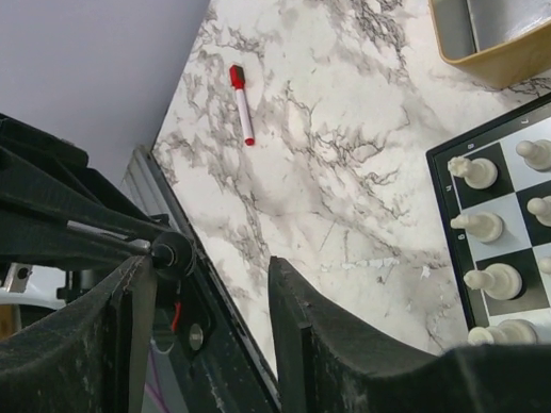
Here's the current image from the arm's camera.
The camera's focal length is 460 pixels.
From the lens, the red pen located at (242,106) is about 20.4 inches away.
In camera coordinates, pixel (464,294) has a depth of 11.2 inches.
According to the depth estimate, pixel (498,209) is 10.8 inches from the camera.
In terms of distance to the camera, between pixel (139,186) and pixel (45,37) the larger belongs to pixel (139,186).
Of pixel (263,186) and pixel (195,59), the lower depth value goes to pixel (263,186).
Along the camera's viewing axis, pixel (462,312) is 11.8 inches out.
